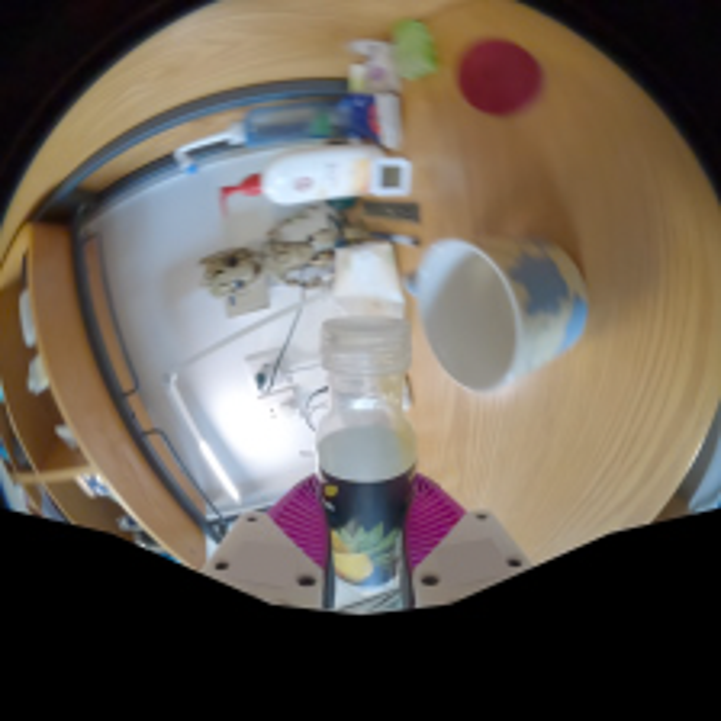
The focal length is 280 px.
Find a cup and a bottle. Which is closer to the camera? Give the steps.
Cup: at (494, 310), depth ≈ 16.4 cm
Bottle: at (365, 445), depth ≈ 9.9 cm
Compare the depths: 9.9 < 16.4
Closer to the camera: bottle
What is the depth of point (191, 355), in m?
0.50
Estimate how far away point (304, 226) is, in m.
0.46
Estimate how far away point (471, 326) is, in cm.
17.0
